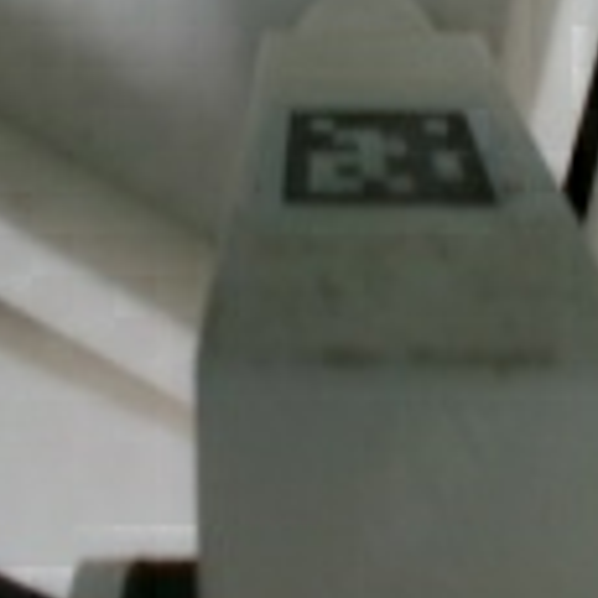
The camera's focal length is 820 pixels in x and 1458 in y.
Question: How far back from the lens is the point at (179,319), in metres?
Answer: About 0.124 m from the camera.

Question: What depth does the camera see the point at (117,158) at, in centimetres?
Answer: 14.4 cm, roughly.

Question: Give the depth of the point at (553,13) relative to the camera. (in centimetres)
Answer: It's roughly 12.5 cm from the lens.

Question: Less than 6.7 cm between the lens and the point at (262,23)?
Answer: no

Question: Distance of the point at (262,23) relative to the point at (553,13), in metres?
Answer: That's roughly 0.048 m.

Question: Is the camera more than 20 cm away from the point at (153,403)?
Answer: no

